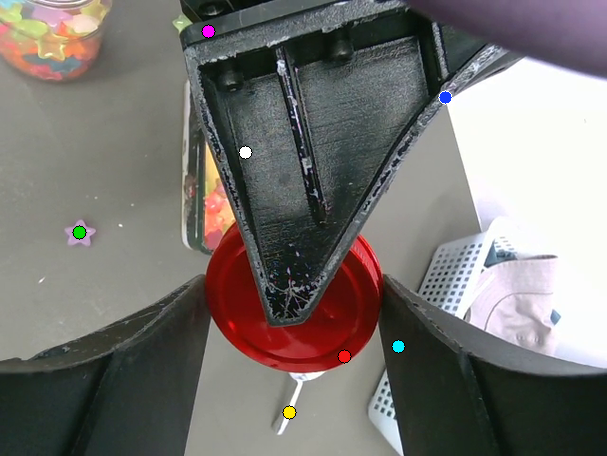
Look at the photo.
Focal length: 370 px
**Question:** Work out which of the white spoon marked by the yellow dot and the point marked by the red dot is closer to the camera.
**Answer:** the point marked by the red dot

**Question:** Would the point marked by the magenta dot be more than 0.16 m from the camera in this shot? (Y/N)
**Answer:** N

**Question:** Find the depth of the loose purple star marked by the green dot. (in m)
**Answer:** around 0.306 m

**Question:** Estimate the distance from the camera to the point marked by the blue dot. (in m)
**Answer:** around 0.092 m

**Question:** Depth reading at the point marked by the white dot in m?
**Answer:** around 0.108 m

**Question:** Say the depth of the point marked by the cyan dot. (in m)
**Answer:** around 0.112 m

